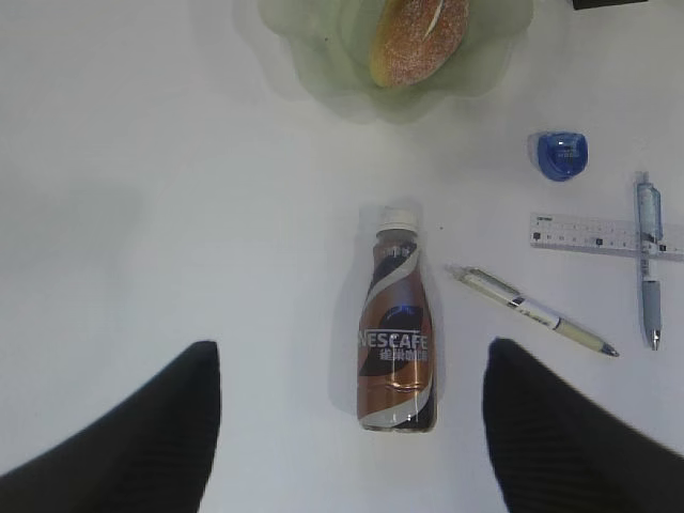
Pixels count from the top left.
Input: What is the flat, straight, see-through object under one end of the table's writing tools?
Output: It is a clear ruler.
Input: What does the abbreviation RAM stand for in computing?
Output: Random access memory
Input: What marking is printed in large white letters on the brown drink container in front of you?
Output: It has the brand name NESCAFE printed on it in white letters.
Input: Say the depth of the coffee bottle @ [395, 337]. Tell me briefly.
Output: From where the picture was taken, the coffee bottle @ [395, 337] is about 37.2cm away.
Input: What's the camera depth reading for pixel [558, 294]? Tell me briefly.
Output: The z-distance from the camera to pixel [558, 294] is 43.6cm.
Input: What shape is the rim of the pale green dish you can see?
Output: The dish's rim is wavy and scalloped, a bit like flower petals.
